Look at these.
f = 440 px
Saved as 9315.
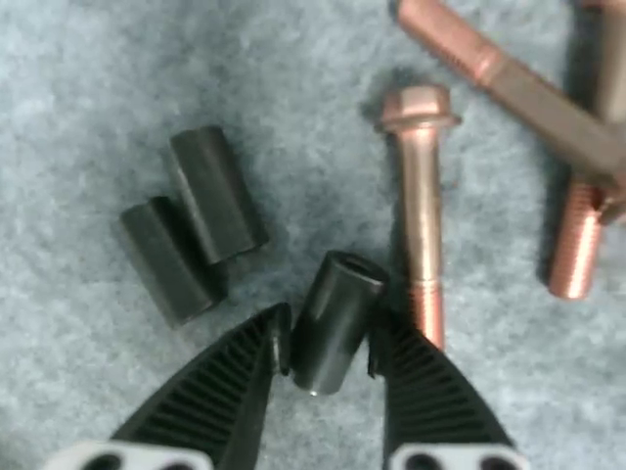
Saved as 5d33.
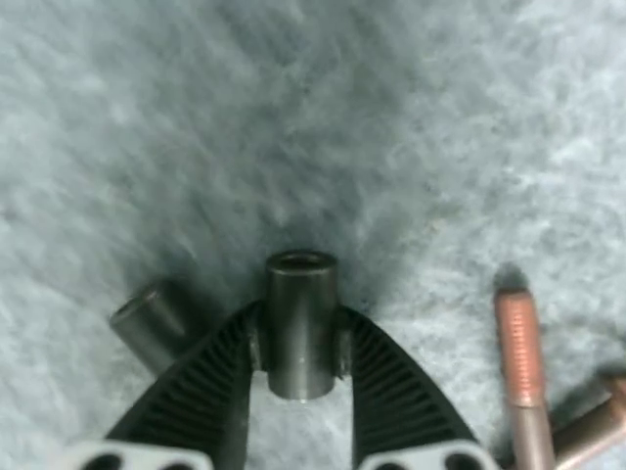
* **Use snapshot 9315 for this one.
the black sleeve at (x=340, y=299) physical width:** 0.7 inches
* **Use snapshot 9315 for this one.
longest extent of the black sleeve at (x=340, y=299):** 1.4 inches
